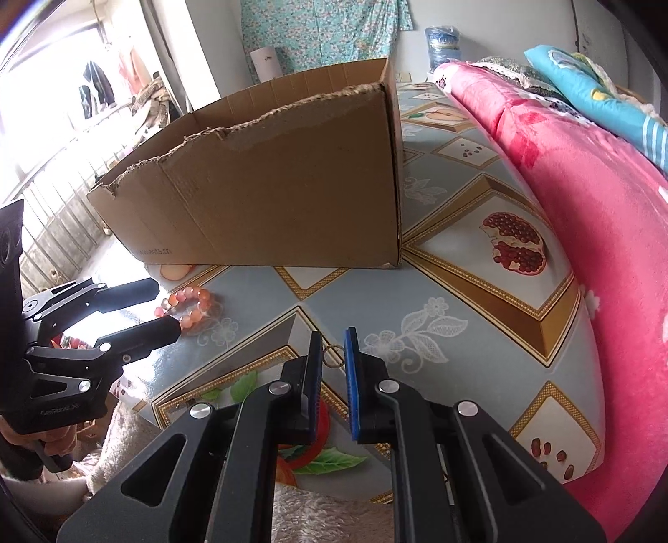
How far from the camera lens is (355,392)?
79mm

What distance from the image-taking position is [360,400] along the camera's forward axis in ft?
0.250

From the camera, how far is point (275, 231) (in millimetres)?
158

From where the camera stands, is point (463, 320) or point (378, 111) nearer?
point (378, 111)

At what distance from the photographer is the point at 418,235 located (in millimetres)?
178

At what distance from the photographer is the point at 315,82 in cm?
24.6

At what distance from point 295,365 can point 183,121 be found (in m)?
0.383

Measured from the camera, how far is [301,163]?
11.4cm

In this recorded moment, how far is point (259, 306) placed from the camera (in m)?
0.171

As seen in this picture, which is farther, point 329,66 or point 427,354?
point 329,66

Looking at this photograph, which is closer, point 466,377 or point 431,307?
point 466,377

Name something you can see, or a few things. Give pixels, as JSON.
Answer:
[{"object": "small ring", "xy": [332, 356]}]

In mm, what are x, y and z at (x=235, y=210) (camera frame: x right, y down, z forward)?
(-60, -41, 149)

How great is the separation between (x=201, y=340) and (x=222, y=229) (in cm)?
8.0

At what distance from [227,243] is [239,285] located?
0.033 meters

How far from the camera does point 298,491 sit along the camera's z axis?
92 mm

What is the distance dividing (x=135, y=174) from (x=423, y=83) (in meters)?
0.694

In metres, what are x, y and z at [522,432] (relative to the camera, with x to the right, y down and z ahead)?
(0.092, 0.075, 0.080)
